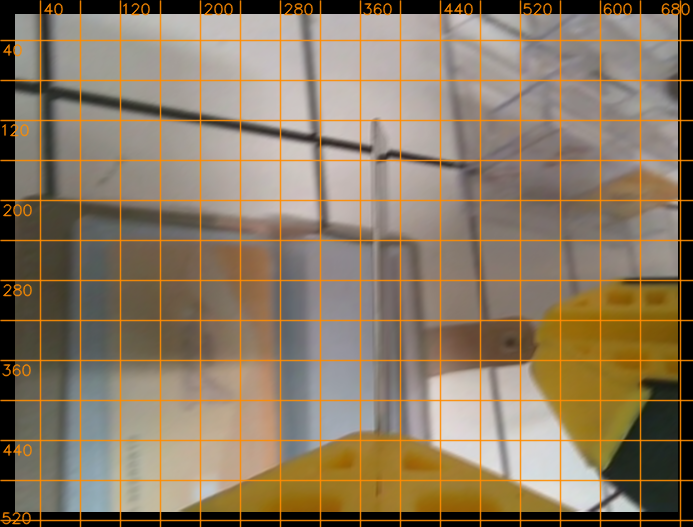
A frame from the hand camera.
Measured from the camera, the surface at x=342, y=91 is twenty-four centimetres away.
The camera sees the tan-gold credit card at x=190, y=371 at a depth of seventeen centimetres.
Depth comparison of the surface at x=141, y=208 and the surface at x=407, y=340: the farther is the surface at x=407, y=340.
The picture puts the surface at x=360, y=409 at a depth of twenty-one centimetres.
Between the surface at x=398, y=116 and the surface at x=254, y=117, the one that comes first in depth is the surface at x=254, y=117.
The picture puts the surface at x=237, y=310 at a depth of eighteen centimetres.
